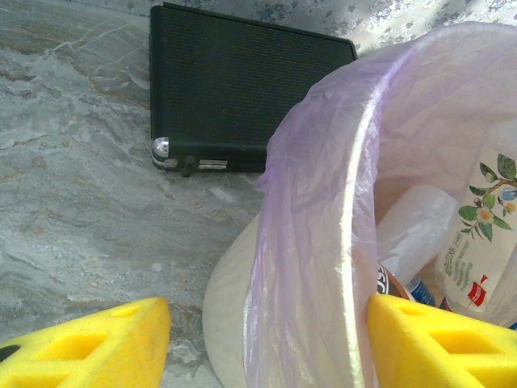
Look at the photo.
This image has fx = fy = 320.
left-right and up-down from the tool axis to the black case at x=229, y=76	Left: 4.5 centimetres / up: 3.6 centimetres.
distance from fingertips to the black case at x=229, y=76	33.9 centimetres.
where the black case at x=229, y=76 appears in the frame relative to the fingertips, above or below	Above.
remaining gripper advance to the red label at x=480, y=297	11.0 centimetres.
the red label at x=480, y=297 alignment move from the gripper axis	Right: 15.9 centimetres / down: 9.7 centimetres.
